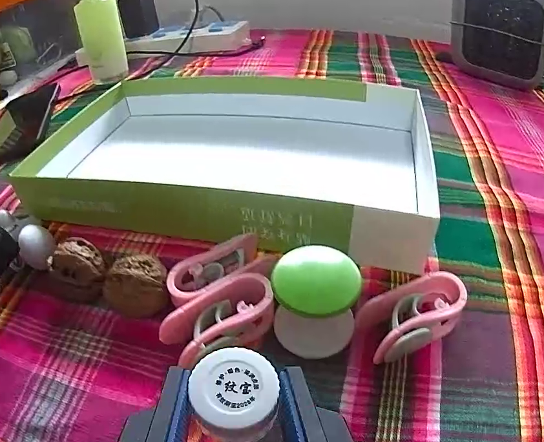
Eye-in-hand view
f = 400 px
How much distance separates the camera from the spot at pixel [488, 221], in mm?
Roughly 206mm.
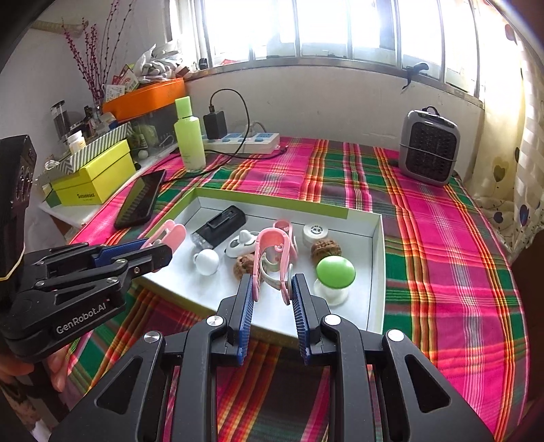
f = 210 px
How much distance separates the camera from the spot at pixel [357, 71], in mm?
Roughly 396mm.
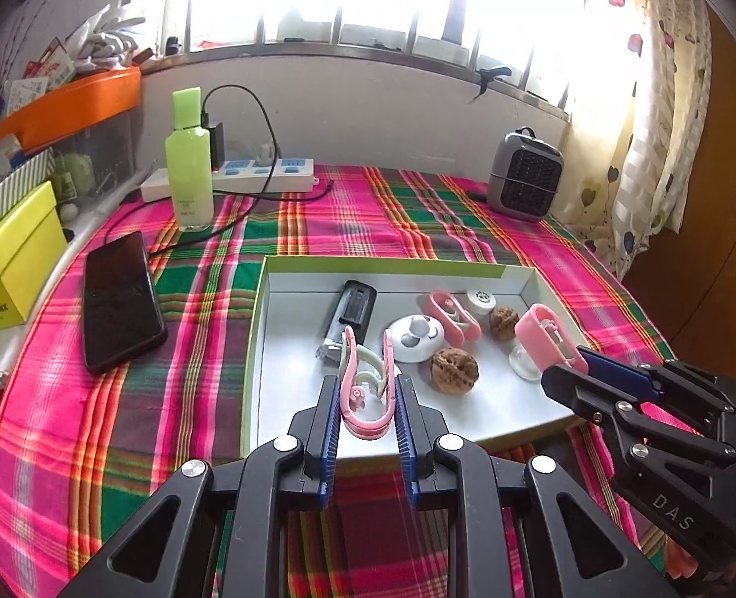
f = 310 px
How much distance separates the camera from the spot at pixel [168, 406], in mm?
Roughly 151mm.
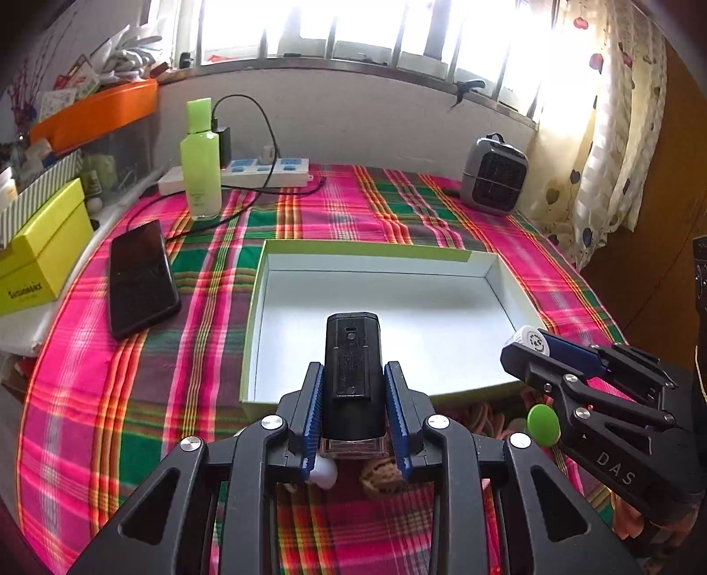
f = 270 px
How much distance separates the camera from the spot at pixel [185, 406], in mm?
Roughly 148mm.
